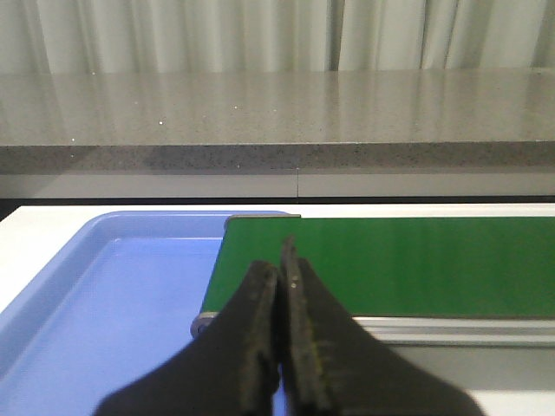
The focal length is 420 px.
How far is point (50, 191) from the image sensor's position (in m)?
0.631

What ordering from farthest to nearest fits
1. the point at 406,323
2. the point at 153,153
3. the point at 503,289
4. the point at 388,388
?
1. the point at 153,153
2. the point at 503,289
3. the point at 406,323
4. the point at 388,388

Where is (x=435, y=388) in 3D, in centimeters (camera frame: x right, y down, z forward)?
(2.3, 2.9, 6.2)

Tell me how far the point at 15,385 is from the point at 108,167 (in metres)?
0.334

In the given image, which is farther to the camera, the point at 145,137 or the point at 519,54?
the point at 519,54

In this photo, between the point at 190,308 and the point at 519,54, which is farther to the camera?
the point at 519,54

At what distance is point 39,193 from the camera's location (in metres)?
0.632

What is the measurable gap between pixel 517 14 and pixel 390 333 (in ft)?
3.622

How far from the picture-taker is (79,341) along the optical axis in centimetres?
37.5

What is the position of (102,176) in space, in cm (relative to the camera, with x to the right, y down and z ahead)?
(-25.3, -1.8, 61.6)

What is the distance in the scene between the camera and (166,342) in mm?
371

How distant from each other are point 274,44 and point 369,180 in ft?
2.071

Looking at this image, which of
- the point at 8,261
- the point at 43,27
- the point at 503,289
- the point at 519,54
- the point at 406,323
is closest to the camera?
the point at 406,323

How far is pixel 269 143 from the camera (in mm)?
591

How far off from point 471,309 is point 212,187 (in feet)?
1.317

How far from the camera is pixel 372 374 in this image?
6.5 centimetres

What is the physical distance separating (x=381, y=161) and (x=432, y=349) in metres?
0.317

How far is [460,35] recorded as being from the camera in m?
1.127

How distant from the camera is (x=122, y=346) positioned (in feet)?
1.211

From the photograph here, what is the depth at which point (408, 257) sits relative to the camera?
1.211 ft

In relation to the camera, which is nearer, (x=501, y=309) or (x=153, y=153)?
(x=501, y=309)

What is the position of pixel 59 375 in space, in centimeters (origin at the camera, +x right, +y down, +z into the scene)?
(-17.4, 14.9, 34.1)

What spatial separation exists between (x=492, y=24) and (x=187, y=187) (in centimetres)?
94.8
